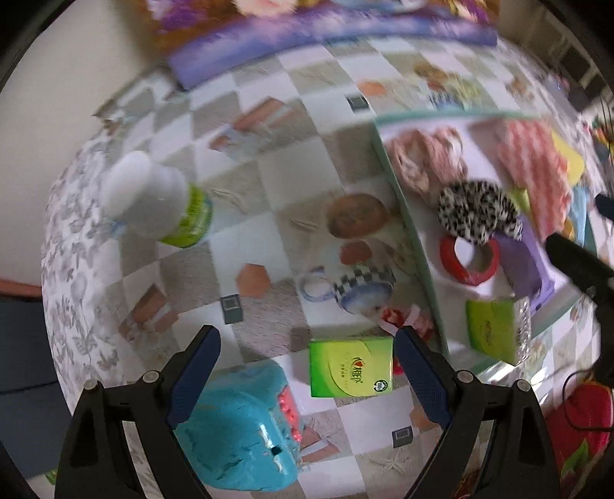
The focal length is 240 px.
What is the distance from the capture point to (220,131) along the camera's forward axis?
0.727ft

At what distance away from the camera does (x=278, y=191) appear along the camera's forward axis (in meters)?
0.205

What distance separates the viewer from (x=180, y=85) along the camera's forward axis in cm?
24.7

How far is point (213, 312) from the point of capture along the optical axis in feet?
0.656

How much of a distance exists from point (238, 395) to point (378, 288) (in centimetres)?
13.2

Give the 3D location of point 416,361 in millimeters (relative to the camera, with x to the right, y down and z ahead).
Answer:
(45, 40, 83)

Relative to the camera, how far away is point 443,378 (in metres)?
0.065

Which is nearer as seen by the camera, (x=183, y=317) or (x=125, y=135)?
(x=183, y=317)

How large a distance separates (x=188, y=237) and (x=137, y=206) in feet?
0.211

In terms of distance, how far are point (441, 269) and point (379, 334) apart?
7.7 centimetres

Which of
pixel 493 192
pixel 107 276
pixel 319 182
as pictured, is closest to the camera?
pixel 493 192

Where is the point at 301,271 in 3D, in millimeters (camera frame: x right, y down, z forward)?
(-3, 6, 194)

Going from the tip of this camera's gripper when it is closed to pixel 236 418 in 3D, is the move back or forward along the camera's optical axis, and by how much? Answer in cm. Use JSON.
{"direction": "back", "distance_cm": 2.6}

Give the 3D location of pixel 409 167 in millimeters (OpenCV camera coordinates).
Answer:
(85, -79, 169)

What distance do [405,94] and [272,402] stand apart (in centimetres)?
31.7

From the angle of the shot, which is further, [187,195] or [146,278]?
[146,278]

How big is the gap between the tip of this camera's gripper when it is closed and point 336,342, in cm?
4.6

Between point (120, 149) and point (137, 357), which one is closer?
point (137, 357)

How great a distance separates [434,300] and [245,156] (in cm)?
21.4

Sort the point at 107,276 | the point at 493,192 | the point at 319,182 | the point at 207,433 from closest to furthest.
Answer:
the point at 207,433 < the point at 493,192 < the point at 319,182 < the point at 107,276

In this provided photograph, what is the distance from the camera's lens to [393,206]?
0.191 m

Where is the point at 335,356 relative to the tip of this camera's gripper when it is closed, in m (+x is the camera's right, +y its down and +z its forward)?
(0.022, 0.033, 0.031)

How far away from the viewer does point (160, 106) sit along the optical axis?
0.247 meters

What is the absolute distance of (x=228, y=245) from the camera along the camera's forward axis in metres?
0.205

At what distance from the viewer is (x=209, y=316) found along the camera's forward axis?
20.0 centimetres

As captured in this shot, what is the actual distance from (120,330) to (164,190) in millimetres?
202

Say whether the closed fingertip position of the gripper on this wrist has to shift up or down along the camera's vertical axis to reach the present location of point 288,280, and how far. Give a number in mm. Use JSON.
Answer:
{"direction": "up", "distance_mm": 21}
